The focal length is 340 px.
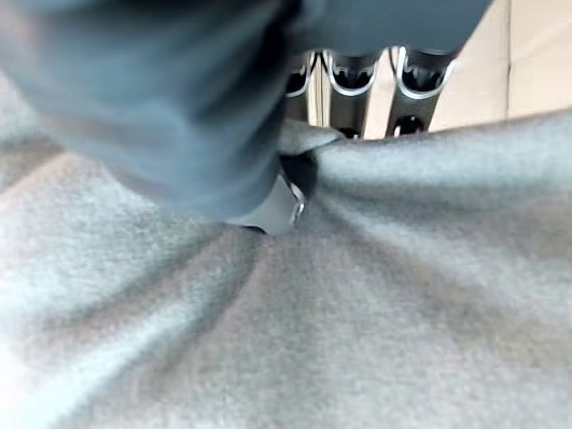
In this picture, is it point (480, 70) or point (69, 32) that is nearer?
point (69, 32)

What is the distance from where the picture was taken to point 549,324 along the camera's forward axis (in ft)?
0.31

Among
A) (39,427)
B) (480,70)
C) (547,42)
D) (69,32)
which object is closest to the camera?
(69,32)

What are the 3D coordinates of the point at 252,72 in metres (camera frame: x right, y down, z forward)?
(-0.006, -0.026, 0.063)

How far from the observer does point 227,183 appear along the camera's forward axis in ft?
0.26

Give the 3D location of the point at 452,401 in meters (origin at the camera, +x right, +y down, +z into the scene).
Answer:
(0.044, 0.050, 0.090)

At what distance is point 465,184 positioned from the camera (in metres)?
0.11

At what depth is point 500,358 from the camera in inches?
3.61

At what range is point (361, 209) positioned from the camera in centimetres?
11.1

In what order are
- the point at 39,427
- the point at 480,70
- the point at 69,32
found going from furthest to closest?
the point at 480,70
the point at 39,427
the point at 69,32

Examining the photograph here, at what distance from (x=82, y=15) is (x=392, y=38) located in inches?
2.10

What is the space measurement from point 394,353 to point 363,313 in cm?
1.4

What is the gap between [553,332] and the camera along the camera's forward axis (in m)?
0.09

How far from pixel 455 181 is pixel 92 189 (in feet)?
0.34

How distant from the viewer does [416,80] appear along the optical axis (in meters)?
0.11

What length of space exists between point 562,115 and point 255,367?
0.381 ft

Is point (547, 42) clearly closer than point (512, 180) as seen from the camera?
No

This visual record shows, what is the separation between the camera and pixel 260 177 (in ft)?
0.28

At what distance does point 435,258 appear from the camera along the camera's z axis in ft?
0.34

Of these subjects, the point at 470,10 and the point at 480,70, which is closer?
the point at 470,10

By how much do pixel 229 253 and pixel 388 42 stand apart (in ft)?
0.23

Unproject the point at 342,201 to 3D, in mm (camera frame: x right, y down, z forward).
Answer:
(19, -4, 113)

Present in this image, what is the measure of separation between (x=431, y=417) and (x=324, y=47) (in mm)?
94
